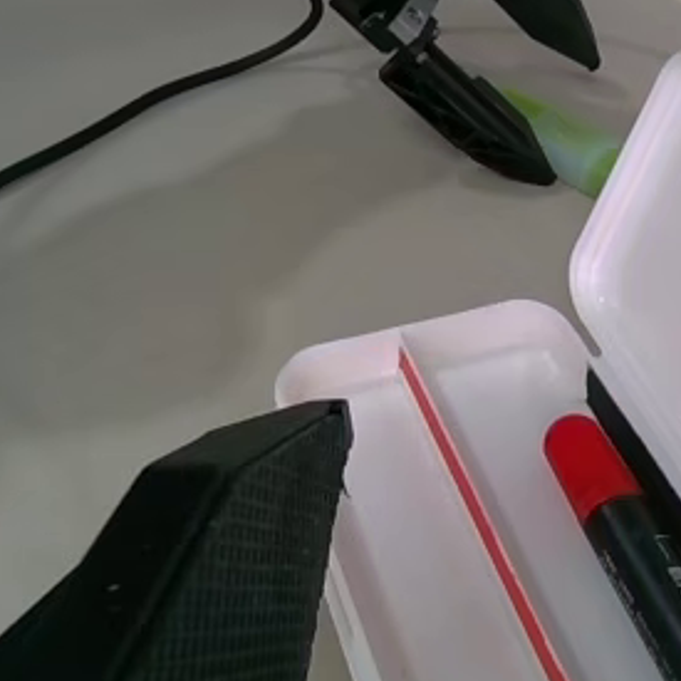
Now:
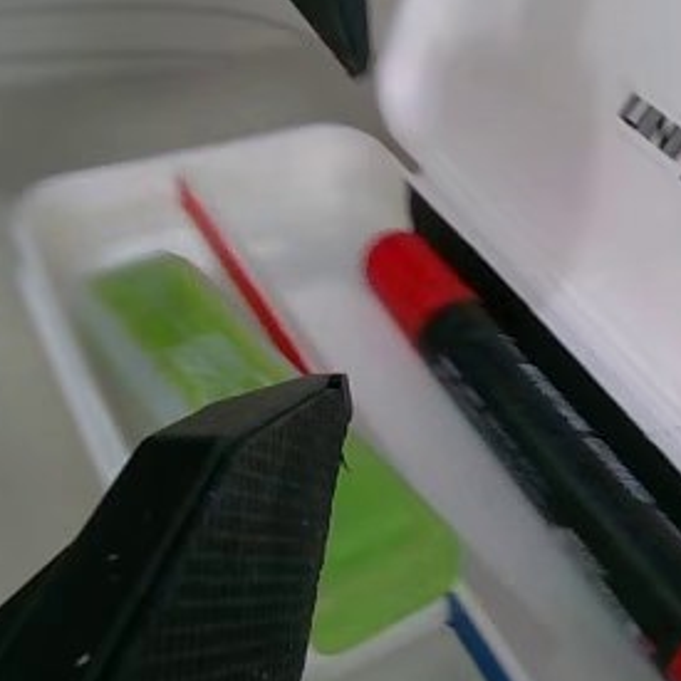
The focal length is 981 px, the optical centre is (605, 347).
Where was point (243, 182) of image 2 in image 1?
[451, 344]
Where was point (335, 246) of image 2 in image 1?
[523, 418]
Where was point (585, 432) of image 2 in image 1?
out of view
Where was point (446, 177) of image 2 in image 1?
[626, 371]
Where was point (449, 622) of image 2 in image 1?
out of view
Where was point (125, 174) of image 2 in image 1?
[359, 346]
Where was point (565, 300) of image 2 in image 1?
out of view
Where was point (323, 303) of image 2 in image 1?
[511, 468]
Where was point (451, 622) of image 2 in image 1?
out of view
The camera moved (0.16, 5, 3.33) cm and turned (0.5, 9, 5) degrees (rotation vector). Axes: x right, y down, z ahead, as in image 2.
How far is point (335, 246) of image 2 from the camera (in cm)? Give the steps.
Same point in image 1: (523, 418)
Lens distortion: small
Corrected for the turn = (523, 418) rotated by (-0.5, -9, -5) degrees = (372, 442)
Shift in y = 442 − 246 = 196 px
Pixels from centre = 442 − 347 = 95 px
Depth = (focal length × move down − pixels from centre × move ahead) / shift = (981 × 5 − 95 × 3.33) / 196 = (4905 − 316.35) / 196 = 4588.65 / 196 = 23.4 cm
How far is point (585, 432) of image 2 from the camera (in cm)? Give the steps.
Same point in image 1: out of view, so can't triangulate
Estimated depth ≈ 19.1 cm
